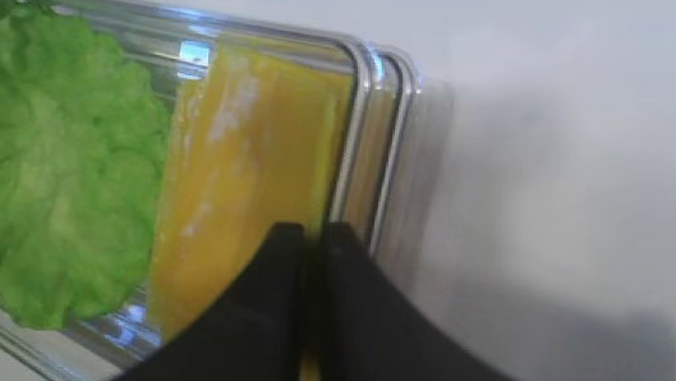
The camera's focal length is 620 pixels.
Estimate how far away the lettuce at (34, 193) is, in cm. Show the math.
Real span ≈ 12.4 cm
Edge pixels: (34, 1), (34, 326)
Span in the image = 326 − 1 = 325 px
Depth = focal length × real span ÷ span in the image = 620 × 12.4 ÷ 325 = 23.7 cm
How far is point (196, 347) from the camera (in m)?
0.07
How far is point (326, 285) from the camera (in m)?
0.10
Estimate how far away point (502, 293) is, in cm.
18.6
